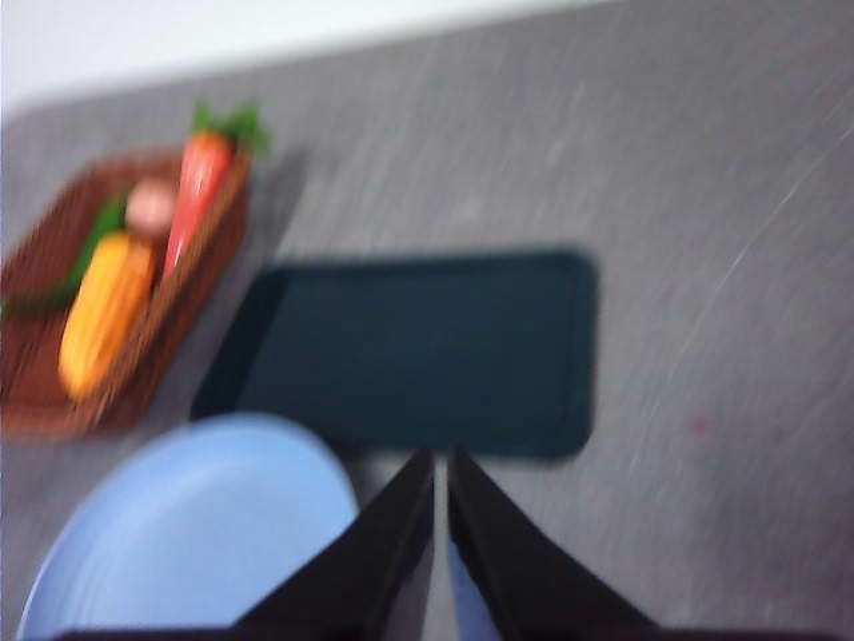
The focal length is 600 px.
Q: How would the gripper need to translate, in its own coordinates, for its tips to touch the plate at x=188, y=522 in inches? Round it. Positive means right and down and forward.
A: -6, 7, 8
